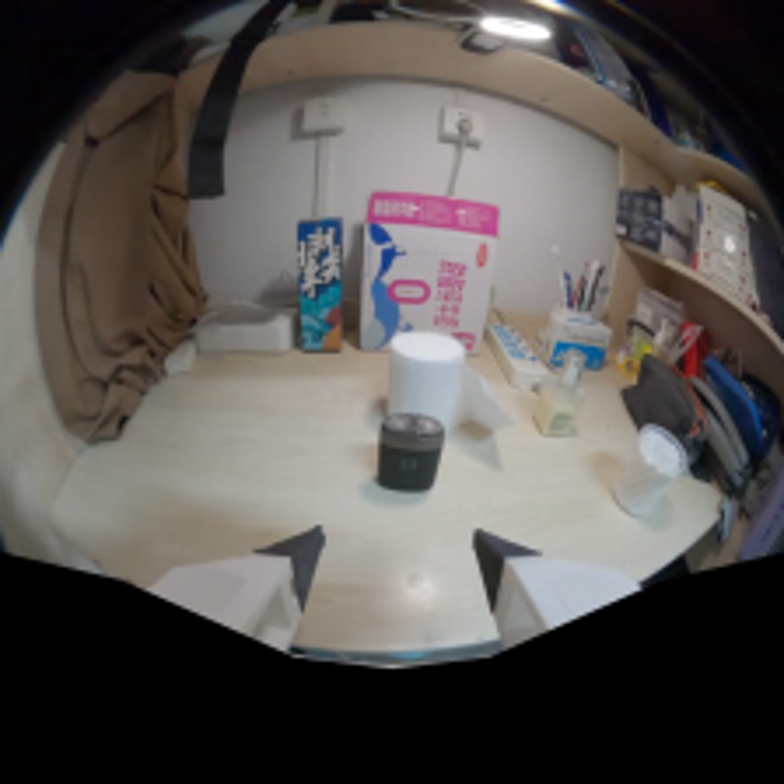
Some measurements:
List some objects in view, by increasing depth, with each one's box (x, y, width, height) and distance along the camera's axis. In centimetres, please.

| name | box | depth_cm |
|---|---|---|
| gray cap | [382, 413, 62, 39] | 25.3 |
| white paper roll | [388, 332, 123, 98] | 31.1 |
| clear pump bottle | [532, 350, 52, 88] | 35.1 |
| white rectangular box | [360, 192, 140, 162] | 45.9 |
| white rectangular box | [196, 304, 98, 50] | 49.5 |
| white power strip | [486, 322, 64, 66] | 50.5 |
| pen holder | [542, 308, 70, 63] | 51.5 |

